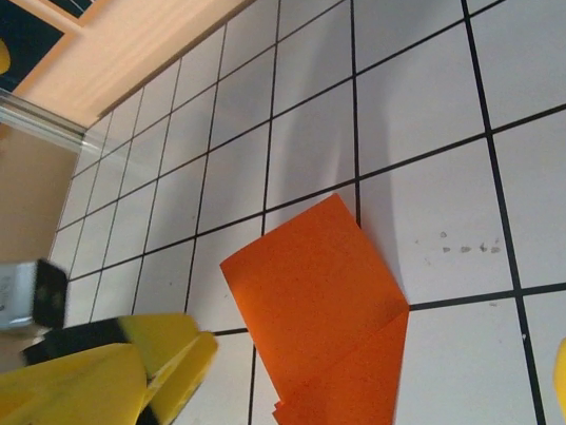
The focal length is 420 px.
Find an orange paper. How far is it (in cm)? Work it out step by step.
Pixel: (324, 308)
Edge pixels: (263, 361), (408, 308)
Size in the image = sqrt((408 - 263)**2 + (361 - 308)**2) = 154 px
True size ~ 9.9 cm
Distance from the camera = focal length * true size / size in the image = 420 * 9.9 / 154 = 27.0 cm
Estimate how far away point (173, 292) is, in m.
0.41
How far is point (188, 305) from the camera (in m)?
0.39
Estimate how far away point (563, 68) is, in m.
0.24
